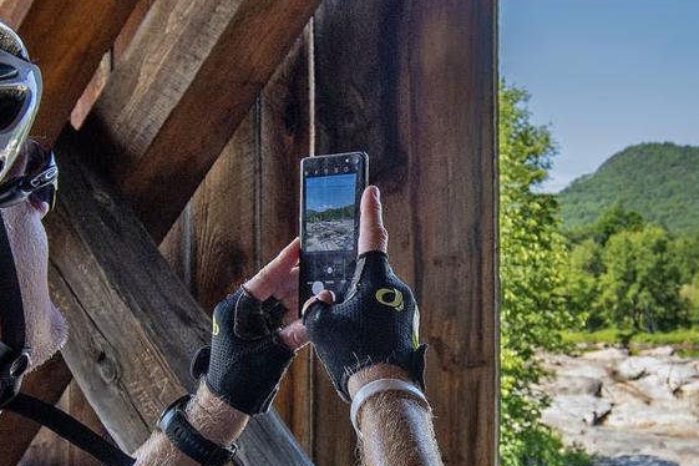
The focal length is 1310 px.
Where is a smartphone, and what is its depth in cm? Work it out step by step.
Location: (330, 219)
Edge pixels: (304, 303), (339, 153)
Size in the image = √((339 − 304)² + (303 − 153)²) = 154 px
Physical size ≈ 13.5 cm
Depth = focal length × physical size / size in the image = 1310 × 13.5 / 154 = 114.8 cm
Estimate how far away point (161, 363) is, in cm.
131.5
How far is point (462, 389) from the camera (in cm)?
157.8
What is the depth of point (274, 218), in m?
1.683
